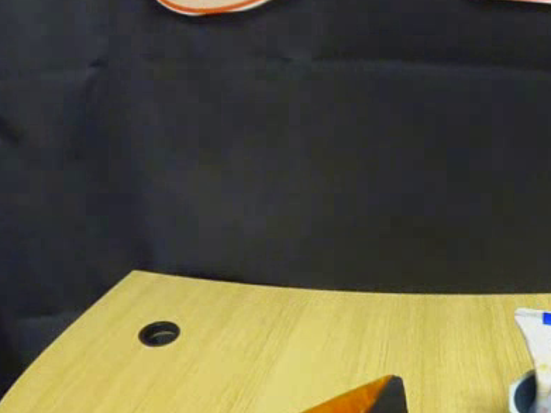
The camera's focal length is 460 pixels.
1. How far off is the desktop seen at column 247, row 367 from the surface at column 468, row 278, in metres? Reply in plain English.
That's roughly 0.311 m.
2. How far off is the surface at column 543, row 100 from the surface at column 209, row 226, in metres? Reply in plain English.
That's roughly 0.481 m.
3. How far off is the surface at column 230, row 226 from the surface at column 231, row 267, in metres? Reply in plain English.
That's roughly 0.076 m.
